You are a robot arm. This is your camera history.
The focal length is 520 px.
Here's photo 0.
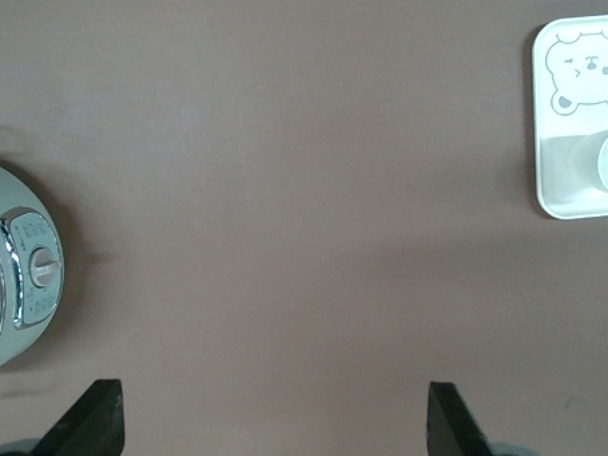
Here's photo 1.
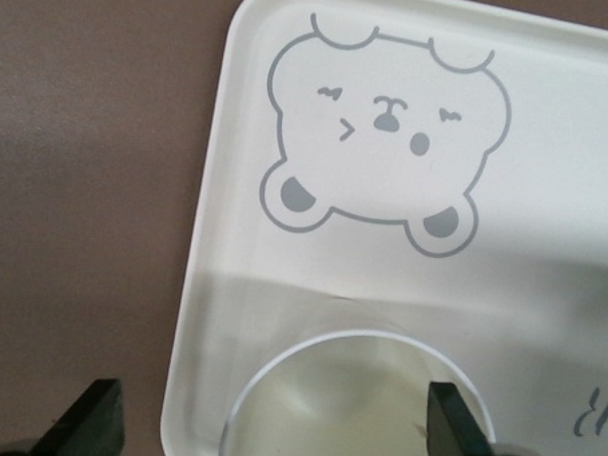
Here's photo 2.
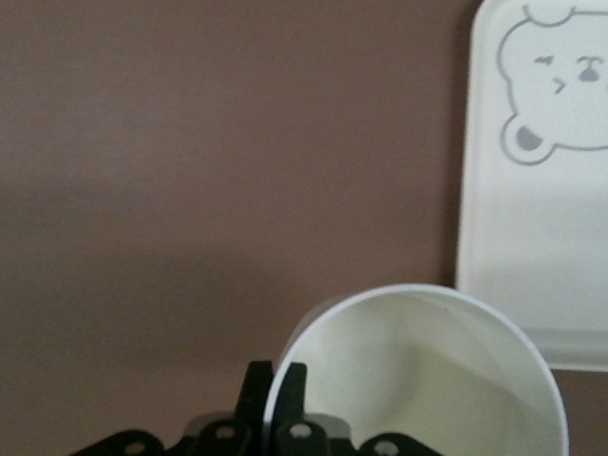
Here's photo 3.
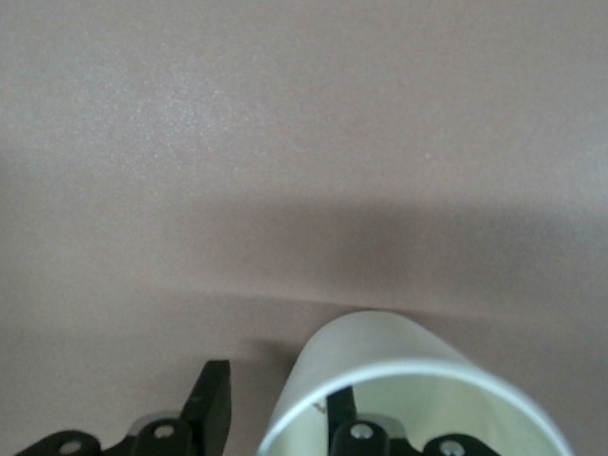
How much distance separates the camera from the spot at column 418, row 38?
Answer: 18.5 cm
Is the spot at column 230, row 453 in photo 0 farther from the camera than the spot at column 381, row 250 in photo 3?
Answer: Yes
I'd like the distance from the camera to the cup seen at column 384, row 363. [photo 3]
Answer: 11.6 cm
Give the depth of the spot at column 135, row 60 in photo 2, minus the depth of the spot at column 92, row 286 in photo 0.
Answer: -31.0 cm
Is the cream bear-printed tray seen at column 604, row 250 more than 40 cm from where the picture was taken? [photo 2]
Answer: No
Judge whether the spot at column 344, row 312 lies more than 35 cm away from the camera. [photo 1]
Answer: No
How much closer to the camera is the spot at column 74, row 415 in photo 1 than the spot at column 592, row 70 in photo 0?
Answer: 44.0 cm
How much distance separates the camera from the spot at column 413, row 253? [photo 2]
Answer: 31.0 cm
